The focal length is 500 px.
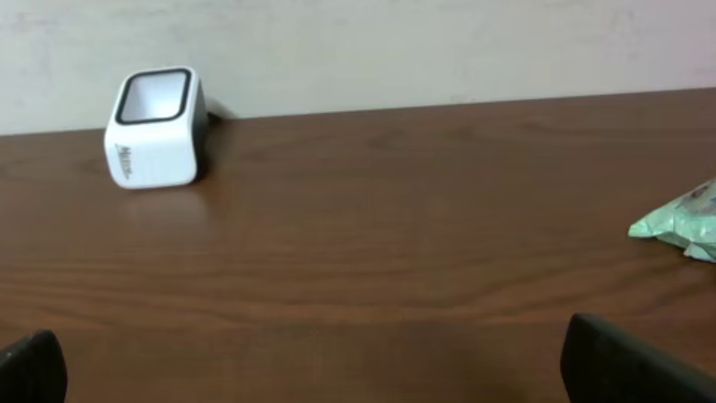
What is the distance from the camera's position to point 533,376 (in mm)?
290

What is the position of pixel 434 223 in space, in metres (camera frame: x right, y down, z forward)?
(0.061, 0.018, 0.414)

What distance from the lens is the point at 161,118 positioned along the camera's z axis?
0.460 meters

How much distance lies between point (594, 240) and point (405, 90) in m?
0.295

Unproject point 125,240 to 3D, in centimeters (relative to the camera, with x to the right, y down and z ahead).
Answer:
(-20.1, 3.4, 41.1)

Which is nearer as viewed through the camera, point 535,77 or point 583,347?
point 583,347

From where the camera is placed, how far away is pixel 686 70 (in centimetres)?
60.1

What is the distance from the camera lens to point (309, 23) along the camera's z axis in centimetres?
55.7

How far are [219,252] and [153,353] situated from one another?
10.4 cm

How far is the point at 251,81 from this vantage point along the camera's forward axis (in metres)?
0.592

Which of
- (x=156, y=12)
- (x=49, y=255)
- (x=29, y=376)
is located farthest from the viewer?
(x=156, y=12)

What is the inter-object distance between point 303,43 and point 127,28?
0.210 meters

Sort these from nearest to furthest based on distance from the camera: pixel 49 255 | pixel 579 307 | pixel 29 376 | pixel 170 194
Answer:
pixel 29 376 < pixel 579 307 < pixel 49 255 < pixel 170 194

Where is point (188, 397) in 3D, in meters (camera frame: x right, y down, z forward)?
(-0.099, 0.114, 0.281)

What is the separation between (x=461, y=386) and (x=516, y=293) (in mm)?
86

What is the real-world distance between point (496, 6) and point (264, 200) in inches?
13.14

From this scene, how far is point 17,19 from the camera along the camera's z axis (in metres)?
0.542

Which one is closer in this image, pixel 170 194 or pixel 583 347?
pixel 583 347

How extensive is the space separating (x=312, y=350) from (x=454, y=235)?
0.152m

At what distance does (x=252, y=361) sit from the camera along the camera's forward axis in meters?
0.302

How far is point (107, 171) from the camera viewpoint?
517 millimetres

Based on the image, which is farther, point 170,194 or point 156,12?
point 156,12

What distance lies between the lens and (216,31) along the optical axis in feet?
1.829
